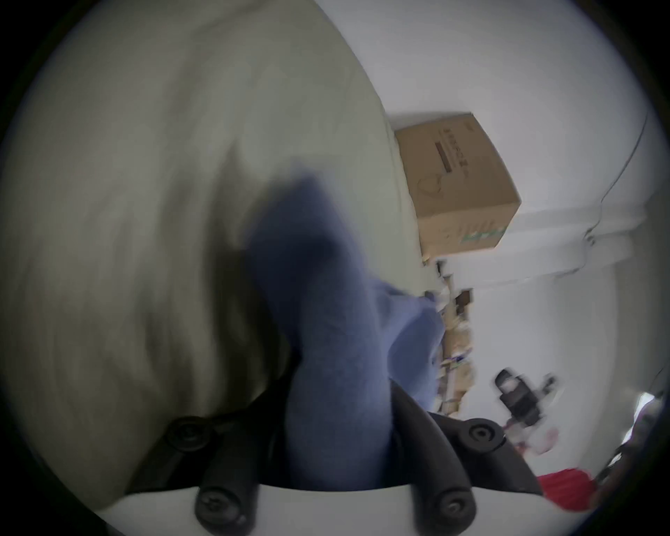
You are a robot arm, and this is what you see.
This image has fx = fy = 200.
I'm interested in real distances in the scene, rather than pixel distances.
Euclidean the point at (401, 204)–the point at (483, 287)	306 centimetres
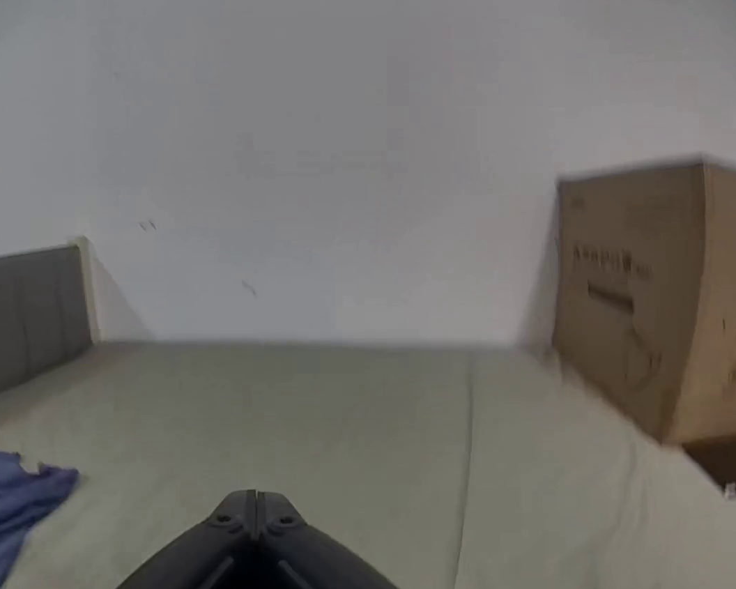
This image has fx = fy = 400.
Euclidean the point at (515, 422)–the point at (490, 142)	77 centimetres
